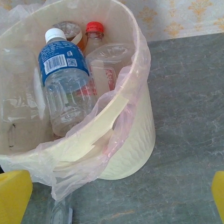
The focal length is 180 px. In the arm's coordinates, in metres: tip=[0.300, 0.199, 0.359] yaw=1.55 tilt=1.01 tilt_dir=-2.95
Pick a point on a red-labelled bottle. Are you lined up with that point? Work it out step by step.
Red-labelled bottle: pixel (110, 65)
Where the gripper would land if it went straight down: (172, 206)
Offset right in the picture ≈ -0.034 m
Offset up in the picture ≈ 0.141 m
Picture right, in the arm's axes = (cos(yaw), sin(yaw)) = (cos(1.55), sin(1.55)) = (0.021, 1.000)
Picture up, in the arm's axes = (-sin(yaw), cos(yaw)) = (-1.000, 0.021)
Move = offset right × picture right + offset up × picture up = -0.034 × (0.021, 1.000) + 0.141 × (-1.000, 0.021) = (-0.142, -0.031) m
Target = tip + move = (0.300, 0.199) + (-0.142, -0.031) = (0.158, 0.168) m
Distance to move = √((-0.142)² + (-0.031)²) = 0.145 m
Lined up (within 0.02 m)? 0.145 ≥ 0.02, so no
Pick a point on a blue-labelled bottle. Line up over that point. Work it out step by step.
Blue-labelled bottle: pixel (63, 89)
Where the gripper would land if it went straight down: (172, 206)
Offset right in the picture ≈ -0.091 m
Offset up in the picture ≈ 0.115 m
Picture right, in the arm's axes = (cos(yaw), sin(yaw)) = (cos(1.55), sin(1.55)) = (0.021, 1.000)
Picture up, in the arm's axes = (-sin(yaw), cos(yaw)) = (-1.000, 0.021)
Move = offset right × picture right + offset up × picture up = -0.091 × (0.021, 1.000) + 0.115 × (-1.000, 0.021) = (-0.117, -0.089) m
Target = tip + move = (0.300, 0.199) + (-0.117, -0.089) = (0.183, 0.110) m
Distance to move = √((-0.117)² + (-0.089)²) = 0.147 m
Lined up before the move (within 0.02 m)? 0.147 ≥ 0.02, so no
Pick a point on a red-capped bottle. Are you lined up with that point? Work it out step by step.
Red-capped bottle: pixel (94, 37)
Where the gripper would land if it went straight down: (172, 206)
Offset right in the picture ≈ -0.077 m
Offset up in the picture ≈ 0.244 m
Picture right, in the arm's axes = (cos(yaw), sin(yaw)) = (cos(1.55), sin(1.55)) = (0.021, 1.000)
Picture up, in the arm's axes = (-sin(yaw), cos(yaw)) = (-1.000, 0.021)
Move = offset right × picture right + offset up × picture up = -0.077 × (0.021, 1.000) + 0.244 × (-1.000, 0.021) = (-0.246, -0.072) m
Target = tip + move = (0.300, 0.199) + (-0.246, -0.072) = (0.054, 0.127) m
Distance to move = √((-0.246)² + (-0.072)²) = 0.256 m
Lined up (within 0.02 m)? 0.256 ≥ 0.02, so no
